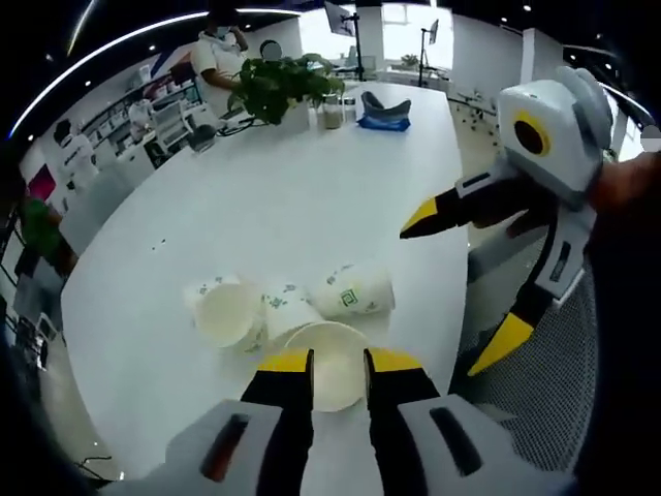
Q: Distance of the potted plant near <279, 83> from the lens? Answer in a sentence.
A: The camera sees the potted plant near <279, 83> at a depth of 0.502 m.
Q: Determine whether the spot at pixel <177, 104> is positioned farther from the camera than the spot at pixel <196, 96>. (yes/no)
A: no
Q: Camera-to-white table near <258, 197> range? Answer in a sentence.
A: The camera sees the white table near <258, 197> at a depth of 0.447 m.
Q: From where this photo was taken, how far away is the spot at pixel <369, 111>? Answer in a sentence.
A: The z-distance from the camera to the spot at pixel <369, 111> is 0.621 m.
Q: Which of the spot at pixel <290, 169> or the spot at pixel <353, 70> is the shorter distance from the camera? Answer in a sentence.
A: From the camera's viewpoint, the closer of the spot at pixel <290, 169> and the spot at pixel <353, 70> is the spot at pixel <290, 169>.
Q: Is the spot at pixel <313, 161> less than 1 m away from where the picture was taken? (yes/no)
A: yes
